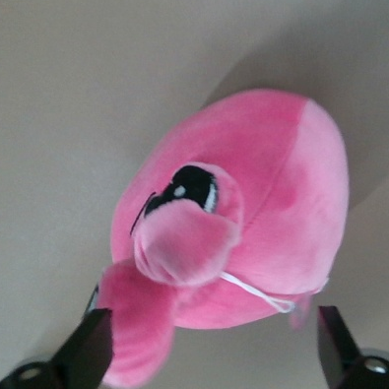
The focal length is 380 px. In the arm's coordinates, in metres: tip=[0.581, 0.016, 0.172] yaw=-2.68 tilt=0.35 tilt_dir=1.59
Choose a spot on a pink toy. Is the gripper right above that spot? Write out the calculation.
Pink toy: at (247, 206)
Spot straight below the gripper: (229, 264)
Error right in the image: about 0.008 m
Error up in the image: about 0.030 m
Image right, in the arm's axes = (cos(yaw), sin(yaw)) = (cos(-2.68), sin(-2.68)) = (-0.895, -0.445)
Image up, in the arm's axes = (-sin(yaw), cos(yaw)) = (0.445, -0.895)
Move = error right * image right + error up * image up = 0.008 * (-0.895, -0.445) + 0.030 * (0.445, -0.895) = (0.006, -0.030) m
Goal = tip + move = (0.581, 0.016) + (0.006, -0.030) = (0.587, -0.014) m
Distance to move = sqrt(0.006^2 + (-0.030)^2) = 0.031 m
Lined up (within 0.02 m)? 0.031 >= 0.02, so no
